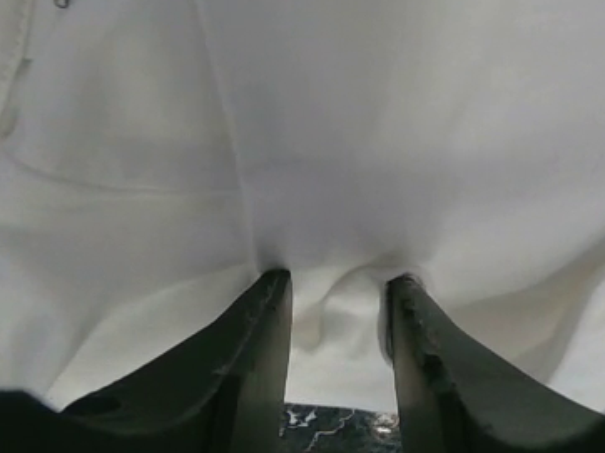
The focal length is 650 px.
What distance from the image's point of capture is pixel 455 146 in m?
0.130

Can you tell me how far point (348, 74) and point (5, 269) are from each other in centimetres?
7.3

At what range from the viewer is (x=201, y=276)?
0.143 m

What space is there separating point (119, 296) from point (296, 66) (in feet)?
0.197

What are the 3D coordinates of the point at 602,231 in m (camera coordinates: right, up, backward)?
(0.069, -0.001, -0.146)

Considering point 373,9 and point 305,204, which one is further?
point 305,204

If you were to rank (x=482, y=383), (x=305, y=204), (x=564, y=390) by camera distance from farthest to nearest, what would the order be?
(x=564, y=390)
(x=305, y=204)
(x=482, y=383)

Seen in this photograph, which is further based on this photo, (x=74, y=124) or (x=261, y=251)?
(x=261, y=251)

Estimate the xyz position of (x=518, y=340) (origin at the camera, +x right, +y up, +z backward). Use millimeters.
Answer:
(57, -30, -170)

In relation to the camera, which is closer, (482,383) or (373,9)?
(482,383)

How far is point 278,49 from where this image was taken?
0.115 m

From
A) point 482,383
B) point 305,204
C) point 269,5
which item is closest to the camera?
point 482,383

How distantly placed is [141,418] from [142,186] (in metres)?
0.066

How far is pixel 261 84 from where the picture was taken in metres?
0.120

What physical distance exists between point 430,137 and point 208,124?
0.044 m

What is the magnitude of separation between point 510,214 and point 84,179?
0.088 meters

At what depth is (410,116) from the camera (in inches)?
4.92

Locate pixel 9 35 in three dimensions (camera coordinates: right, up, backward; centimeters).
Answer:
(-4.9, 3.2, -11.1)

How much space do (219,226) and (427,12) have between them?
0.196 ft

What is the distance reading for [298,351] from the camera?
0.547 feet

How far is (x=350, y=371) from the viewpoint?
17.6cm

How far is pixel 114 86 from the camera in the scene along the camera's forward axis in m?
0.116

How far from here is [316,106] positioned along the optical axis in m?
0.123
